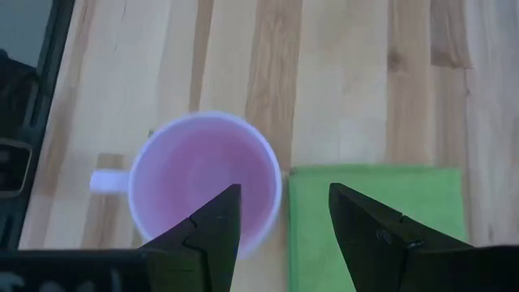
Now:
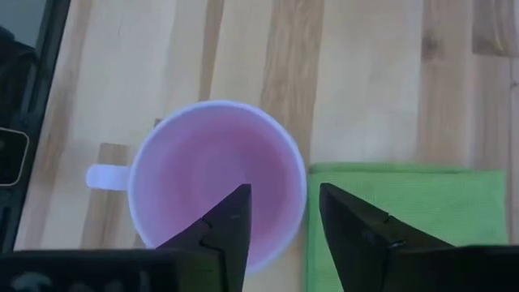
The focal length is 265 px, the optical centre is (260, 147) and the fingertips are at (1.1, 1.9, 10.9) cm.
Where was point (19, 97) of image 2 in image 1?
[21, 113]
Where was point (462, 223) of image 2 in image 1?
[427, 215]
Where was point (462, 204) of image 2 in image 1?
[427, 199]
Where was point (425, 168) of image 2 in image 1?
[394, 167]
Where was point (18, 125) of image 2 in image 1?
[21, 139]
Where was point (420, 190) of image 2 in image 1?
[390, 187]
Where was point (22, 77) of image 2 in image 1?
[24, 95]
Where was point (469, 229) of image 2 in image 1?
[433, 220]
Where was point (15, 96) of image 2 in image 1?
[19, 112]
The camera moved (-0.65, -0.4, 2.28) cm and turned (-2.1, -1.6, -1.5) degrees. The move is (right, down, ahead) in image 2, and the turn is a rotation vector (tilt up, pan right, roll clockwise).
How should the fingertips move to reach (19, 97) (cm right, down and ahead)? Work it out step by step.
In image 1: (21, 113)
Lens distortion: small
Corrected for the turn = (21, 113) rotated by (2.1, 1.6, 1.5) degrees = (34, 98)
Disparity in x = 34 − 19 = 15 px
Pixels from centre = 34 − 260 = -226 px
Depth = (focal length × move right − pixels from centre × move ahead) / disparity = (265 × (-0.65) − (-226) × 2.28) / 15 = (-172.25 − (-515.28)) / 15 = 343.03 / 15 = 22.9 cm
Right of the camera ≈ -21.1 cm
Down from the camera ≈ -4.4 cm
From the fingertips = (right, down, depth) − fingertips = (-21.1, -4.4, 22.9) − (1.1, 1.9, 10.9) = (-22.2, -6.3, 12.0) cm
Between the fingers? no
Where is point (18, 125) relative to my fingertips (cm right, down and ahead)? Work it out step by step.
In image 1: (21, 139)
Lens distortion: small
Corrected for the turn = (21, 139) rotated by (2.1, 1.6, 1.5) degrees = (34, 124)
Disparity in x = 34 − 18 = 16 px
Pixels from centre = 34 − 260 = -226 px
Depth = (focal length × move right − pixels from centre × move ahead) / disparity = (265 × (-0.65) − (-226) × 2.28) / 16 = (-172.25 − (-515.28)) / 16 = 343.03 / 16 = 21.4 cm
Right of the camera ≈ -19.8 cm
Down from the camera ≈ -1.8 cm
From the fingertips = (right, down, depth) − fingertips = (-19.8, -1.8, 21.4) − (1.1, 1.9, 10.9) = (-20.9, -3.7, 10.5) cm
Between the fingers? no
